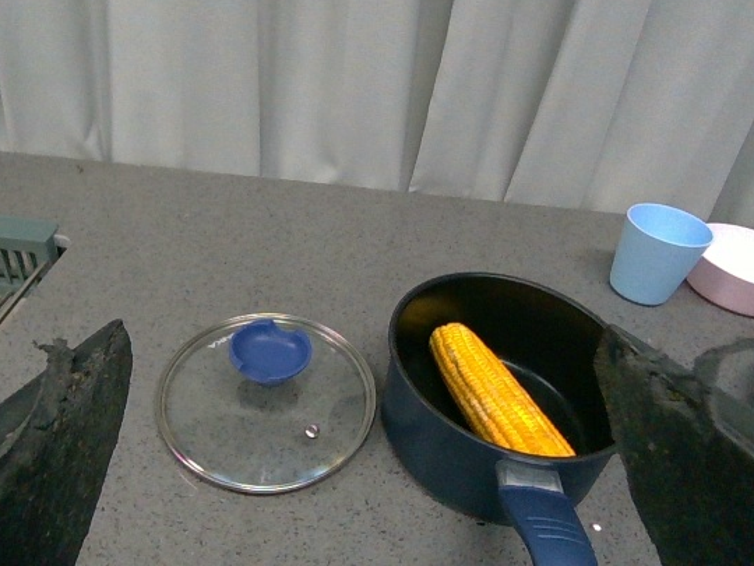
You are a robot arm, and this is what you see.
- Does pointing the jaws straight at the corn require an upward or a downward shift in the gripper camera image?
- Down
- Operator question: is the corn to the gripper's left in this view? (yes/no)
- No
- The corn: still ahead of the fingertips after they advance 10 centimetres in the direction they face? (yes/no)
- Yes
